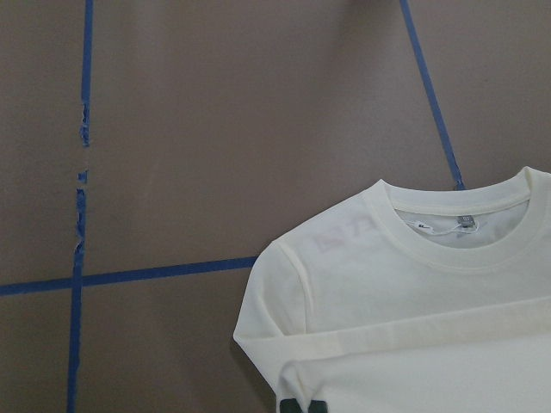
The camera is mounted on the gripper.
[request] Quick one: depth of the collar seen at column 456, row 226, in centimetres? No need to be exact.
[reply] 41
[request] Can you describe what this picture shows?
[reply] A cream-coloured shirt lies on a flat brown surface marked with strips of blue tape, with dark tips showing at the bottom edge.
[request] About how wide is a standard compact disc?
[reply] A standard compact disc is about 12 centimetres across.
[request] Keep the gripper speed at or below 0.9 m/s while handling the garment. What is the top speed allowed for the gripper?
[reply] 0.9 m/s
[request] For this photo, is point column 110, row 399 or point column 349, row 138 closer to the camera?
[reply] point column 110, row 399
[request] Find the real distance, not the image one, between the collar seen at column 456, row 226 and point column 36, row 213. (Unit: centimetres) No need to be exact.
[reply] 43
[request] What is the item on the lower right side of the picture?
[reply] It is a pale, cream-coloured shirt.
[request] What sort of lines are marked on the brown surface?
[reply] They are straight blue lines, and one of them is broken and ragged in places.
